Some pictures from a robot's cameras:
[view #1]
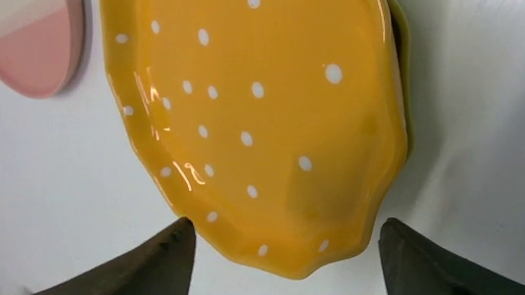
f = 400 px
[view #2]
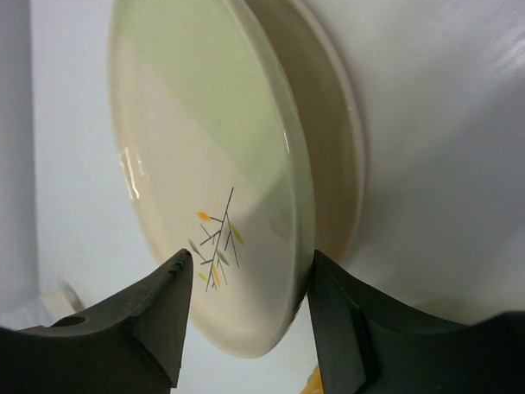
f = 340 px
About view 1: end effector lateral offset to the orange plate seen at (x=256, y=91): left by 1.4 centimetres
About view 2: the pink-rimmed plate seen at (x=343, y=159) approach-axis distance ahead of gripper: 4.1 centimetres
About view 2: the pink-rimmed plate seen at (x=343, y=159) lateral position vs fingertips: right by 4.5 centimetres
